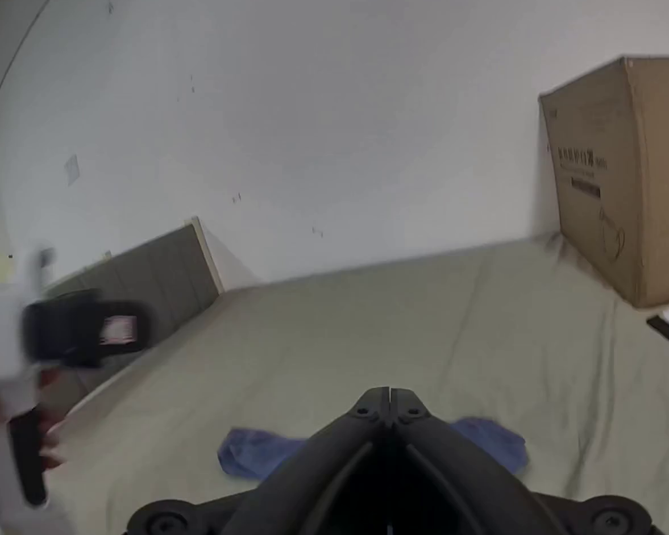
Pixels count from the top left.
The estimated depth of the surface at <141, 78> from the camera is 1.311 m.
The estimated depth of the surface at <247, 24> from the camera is 1.071 m.
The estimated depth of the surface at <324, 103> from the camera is 1.107 m.
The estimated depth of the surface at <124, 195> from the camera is 1.596 m.
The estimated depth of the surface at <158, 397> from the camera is 0.728 m.
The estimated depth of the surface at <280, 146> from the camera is 1.224 m.
